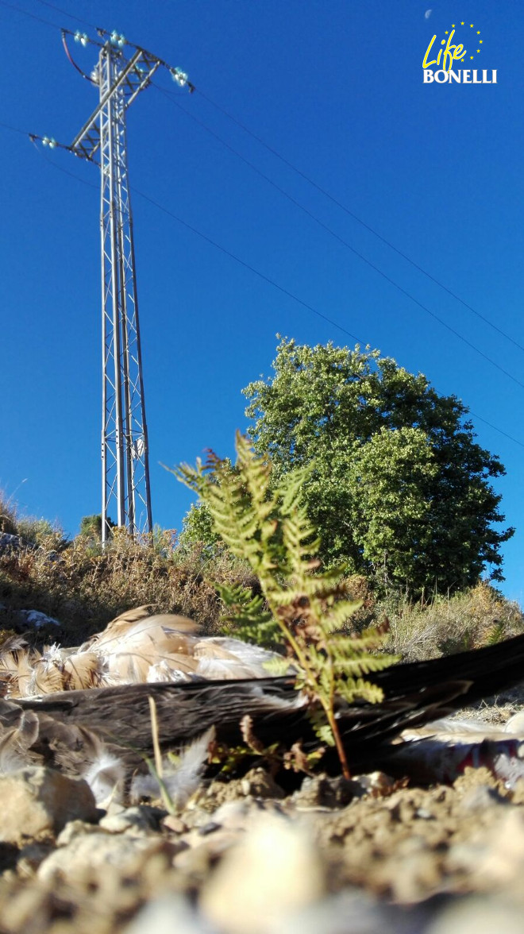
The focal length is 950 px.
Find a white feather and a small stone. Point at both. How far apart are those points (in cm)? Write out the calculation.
White feather: pixel (176, 773), depth ~ 42.6 cm
Small stone: pixel (103, 854), depth ~ 29.8 cm
Gap in the image plane ~ 1.9 cm
Depth gap = 42.6 - 29.8 = 12.8 cm
Total distance = sqrt(gap in the image plane**2 + depth gap**2) = sqrt(1.9**2 + 12.8**2) = 12.9 cm
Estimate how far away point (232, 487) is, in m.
0.408
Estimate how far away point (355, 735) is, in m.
0.421
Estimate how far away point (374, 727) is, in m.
0.421
